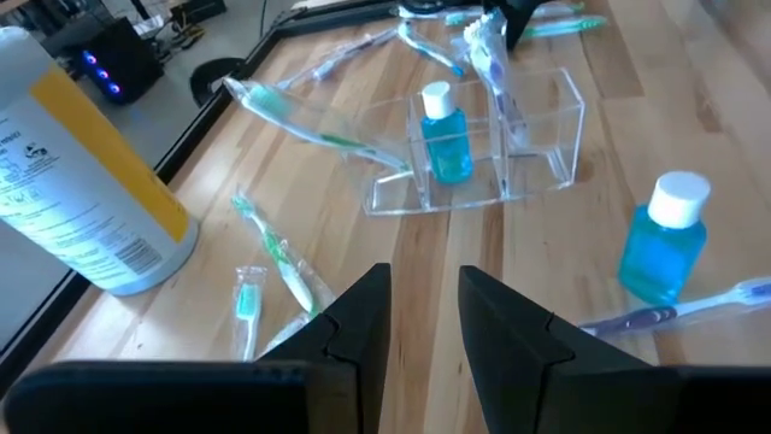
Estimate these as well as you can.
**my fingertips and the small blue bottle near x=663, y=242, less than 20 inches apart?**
yes

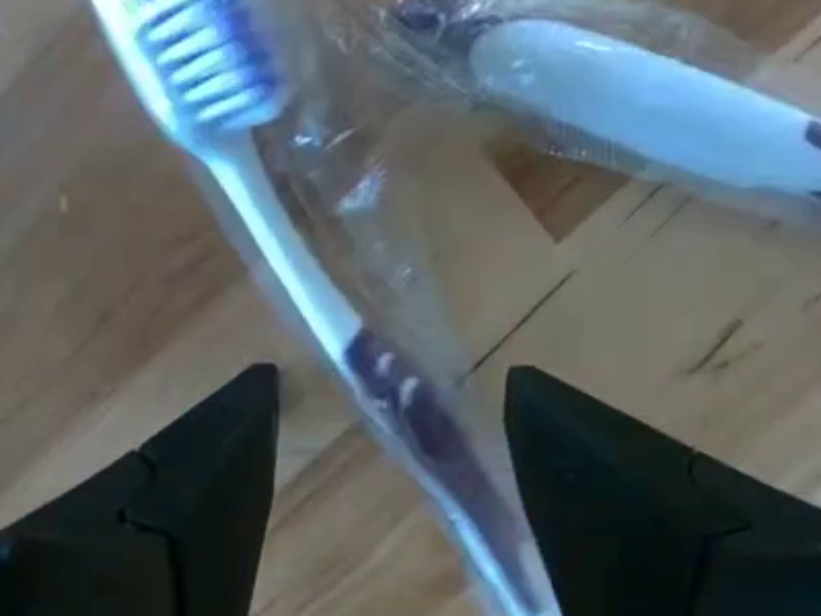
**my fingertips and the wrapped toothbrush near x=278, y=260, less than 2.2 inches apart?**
yes

